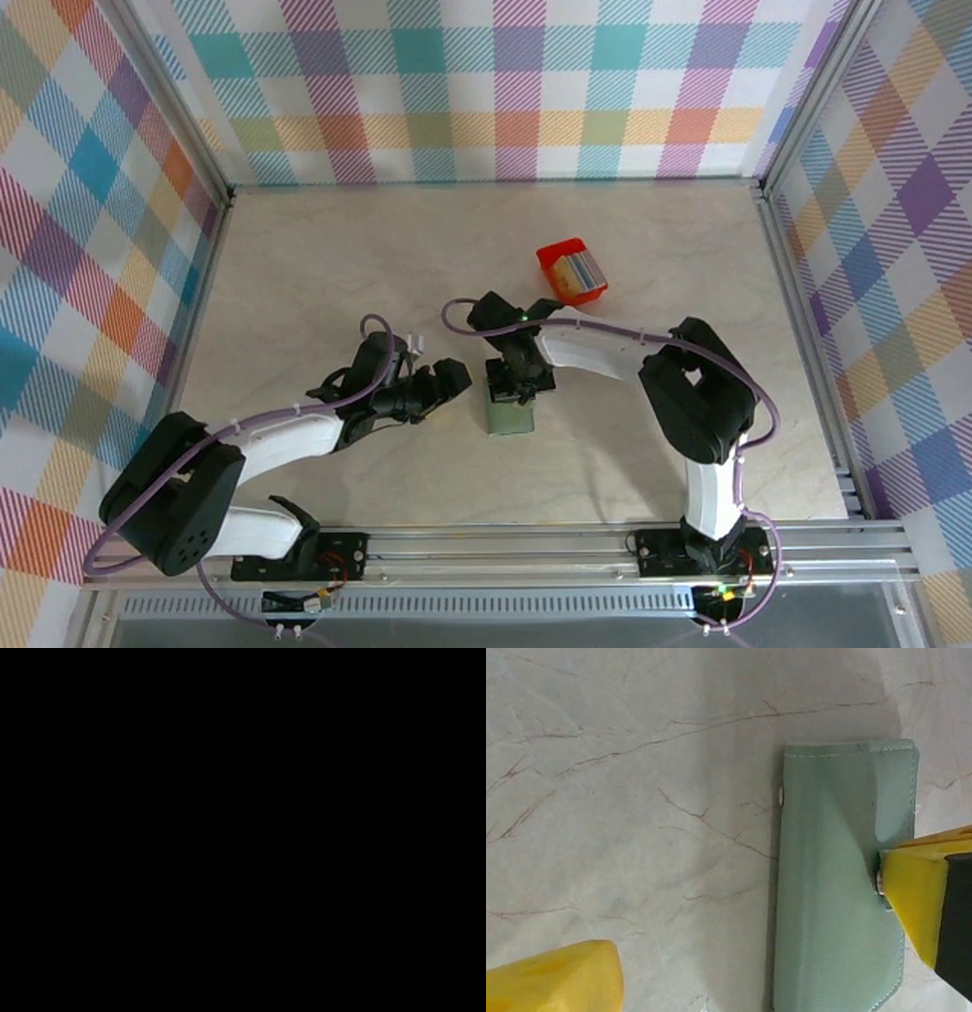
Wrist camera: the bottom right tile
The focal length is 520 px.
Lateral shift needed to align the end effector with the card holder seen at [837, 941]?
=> Right 1.1 cm
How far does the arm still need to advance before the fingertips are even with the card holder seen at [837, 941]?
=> 6.1 cm
